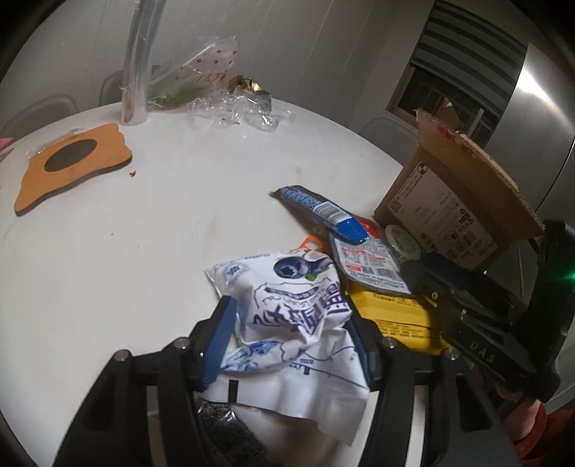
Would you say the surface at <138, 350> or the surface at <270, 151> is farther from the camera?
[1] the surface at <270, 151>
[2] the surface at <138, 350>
1
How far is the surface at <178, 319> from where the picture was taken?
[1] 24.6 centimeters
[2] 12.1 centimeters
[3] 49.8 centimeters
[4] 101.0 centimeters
2
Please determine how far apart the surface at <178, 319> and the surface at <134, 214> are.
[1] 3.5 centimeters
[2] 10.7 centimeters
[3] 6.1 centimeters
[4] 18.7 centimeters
2
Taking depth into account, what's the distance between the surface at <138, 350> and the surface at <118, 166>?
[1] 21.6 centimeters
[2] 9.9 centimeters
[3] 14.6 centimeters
1
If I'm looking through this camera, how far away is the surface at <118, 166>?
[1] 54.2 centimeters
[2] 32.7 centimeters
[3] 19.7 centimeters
3
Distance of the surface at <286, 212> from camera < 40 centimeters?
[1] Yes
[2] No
1
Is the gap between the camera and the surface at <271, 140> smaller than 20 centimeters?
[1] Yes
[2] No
2
